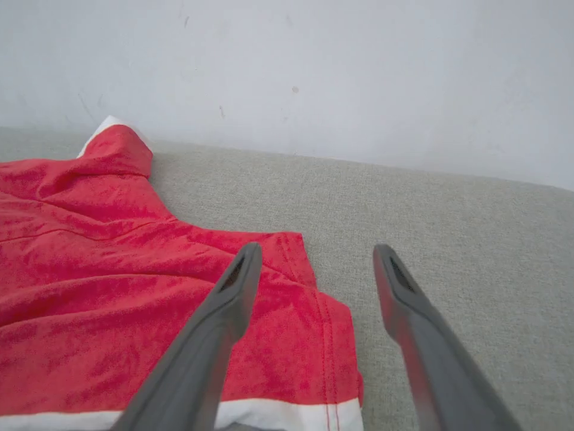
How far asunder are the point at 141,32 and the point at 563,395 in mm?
604

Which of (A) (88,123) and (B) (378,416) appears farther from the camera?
(A) (88,123)

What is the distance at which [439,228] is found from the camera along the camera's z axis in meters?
0.264

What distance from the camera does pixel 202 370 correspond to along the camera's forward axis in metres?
0.069

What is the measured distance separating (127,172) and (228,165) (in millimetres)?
108

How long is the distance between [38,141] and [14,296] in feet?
1.052

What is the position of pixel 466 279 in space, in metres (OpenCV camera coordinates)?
(0.139, 0.050, 0.218)

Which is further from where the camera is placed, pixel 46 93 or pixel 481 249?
pixel 46 93

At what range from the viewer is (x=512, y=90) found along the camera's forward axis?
36.5 centimetres

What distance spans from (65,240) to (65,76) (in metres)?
0.453

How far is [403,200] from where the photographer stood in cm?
29.9

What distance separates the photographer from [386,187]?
1.049ft

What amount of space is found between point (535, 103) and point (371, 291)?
384 millimetres

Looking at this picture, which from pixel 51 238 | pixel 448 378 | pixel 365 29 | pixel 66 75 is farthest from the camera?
pixel 66 75

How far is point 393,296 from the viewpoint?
81 millimetres

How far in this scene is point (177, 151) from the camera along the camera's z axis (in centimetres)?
38.9

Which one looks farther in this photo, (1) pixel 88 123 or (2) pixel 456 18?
(1) pixel 88 123

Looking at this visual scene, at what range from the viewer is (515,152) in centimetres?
42.0

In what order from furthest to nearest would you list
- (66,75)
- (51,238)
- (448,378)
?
(66,75)
(51,238)
(448,378)

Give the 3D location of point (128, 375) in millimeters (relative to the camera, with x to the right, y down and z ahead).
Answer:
(-87, 88, 169)

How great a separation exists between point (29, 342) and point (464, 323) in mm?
266

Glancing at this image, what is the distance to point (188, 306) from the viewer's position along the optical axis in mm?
190

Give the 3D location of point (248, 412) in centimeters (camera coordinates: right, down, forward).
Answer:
(-2.0, 10.2, 15.5)
